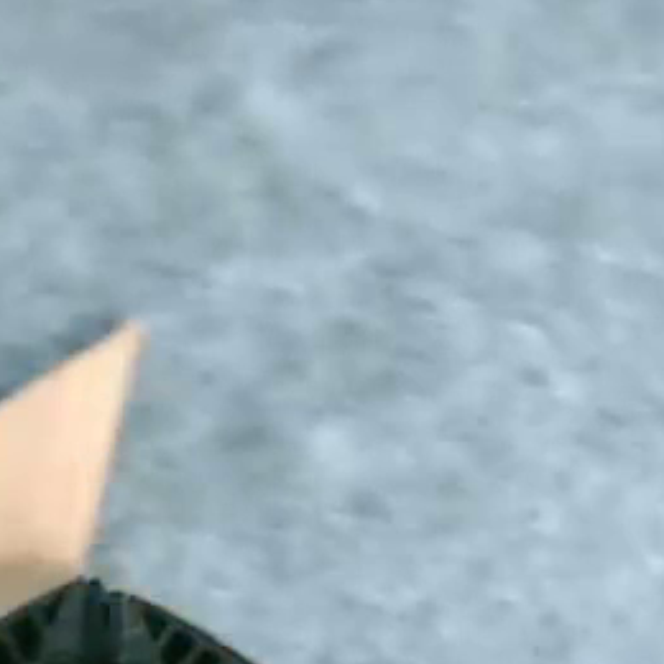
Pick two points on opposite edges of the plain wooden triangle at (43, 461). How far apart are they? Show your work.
Physical span ≈ 1.8 cm
Opposite edges: (6, 400), (91, 539)
Apparent span = sqrt((91 - 6)^2 + (539 - 400)^2) = 163 px
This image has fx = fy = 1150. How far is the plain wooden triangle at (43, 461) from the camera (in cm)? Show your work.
Distance = focal length * physical span / apparent span = 1150 * 1.8 / 163 = 12.7 cm
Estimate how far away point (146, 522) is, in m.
0.138
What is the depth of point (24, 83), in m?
0.145
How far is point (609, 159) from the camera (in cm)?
14.6
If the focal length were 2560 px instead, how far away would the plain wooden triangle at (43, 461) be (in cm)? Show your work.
Distance = focal length * physical span / apparent span = 2560 * 1.8 / 163 = 28.3 cm
